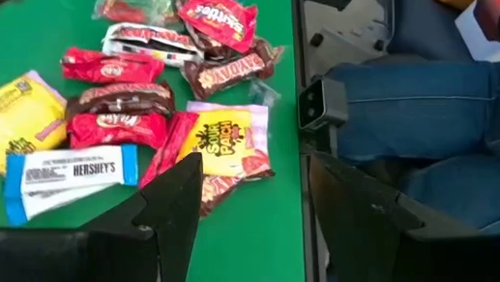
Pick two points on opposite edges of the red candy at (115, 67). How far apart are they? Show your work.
Real span ≈ 9.0 cm
Opposite edges: (61, 62), (161, 73)
Span in the image = √((161 - 61)² + (73 - 62)²) = 101 px
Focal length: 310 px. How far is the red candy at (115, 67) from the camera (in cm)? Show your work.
Depth = focal length · real span / span in the image = 310 · 9.0 / 101 = 27.6 cm
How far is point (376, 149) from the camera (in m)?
0.552
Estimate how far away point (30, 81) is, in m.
0.276
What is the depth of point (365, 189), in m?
0.074
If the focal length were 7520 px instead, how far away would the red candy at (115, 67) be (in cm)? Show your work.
Depth = focal length · real span / span in the image = 7520 · 9.0 / 101 = 670.1 cm
